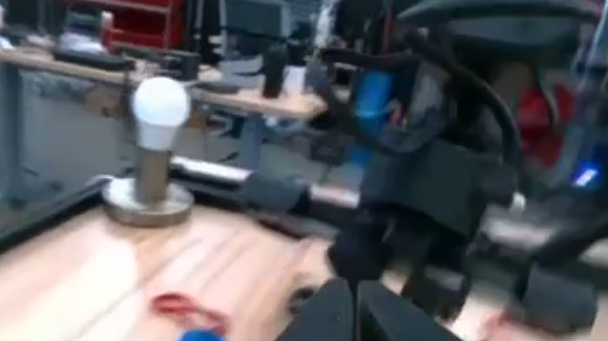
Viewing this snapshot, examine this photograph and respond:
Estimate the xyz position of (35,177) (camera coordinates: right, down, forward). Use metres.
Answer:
(-1.378, 0.039, 2.874)

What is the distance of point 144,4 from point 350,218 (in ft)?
14.728

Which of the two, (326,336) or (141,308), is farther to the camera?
(141,308)

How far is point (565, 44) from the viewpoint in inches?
9.76

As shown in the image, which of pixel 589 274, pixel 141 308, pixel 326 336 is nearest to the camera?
pixel 326 336

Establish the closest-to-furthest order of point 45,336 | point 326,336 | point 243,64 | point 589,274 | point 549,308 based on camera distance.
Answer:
1. point 326,336
2. point 549,308
3. point 45,336
4. point 589,274
5. point 243,64

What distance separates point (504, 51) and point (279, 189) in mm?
129

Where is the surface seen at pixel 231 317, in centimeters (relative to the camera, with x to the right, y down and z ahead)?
(-6.0, 12.1, 45.3)

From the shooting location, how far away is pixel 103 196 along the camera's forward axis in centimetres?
64.3

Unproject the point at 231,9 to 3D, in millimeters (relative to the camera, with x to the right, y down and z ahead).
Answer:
(-366, -805, 2889)

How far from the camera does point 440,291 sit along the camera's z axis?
256 millimetres

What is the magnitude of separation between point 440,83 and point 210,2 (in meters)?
4.445

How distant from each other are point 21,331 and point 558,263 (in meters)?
0.544

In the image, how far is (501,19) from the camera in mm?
239

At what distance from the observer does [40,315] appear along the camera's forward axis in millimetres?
417

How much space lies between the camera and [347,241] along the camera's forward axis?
27.6cm

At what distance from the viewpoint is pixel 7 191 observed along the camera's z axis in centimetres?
266.2

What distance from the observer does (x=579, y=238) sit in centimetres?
61.3

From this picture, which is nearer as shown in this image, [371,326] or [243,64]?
[371,326]

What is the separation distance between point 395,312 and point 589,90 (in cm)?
427.4

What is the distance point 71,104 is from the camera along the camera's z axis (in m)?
4.461

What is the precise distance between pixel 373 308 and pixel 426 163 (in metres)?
0.190
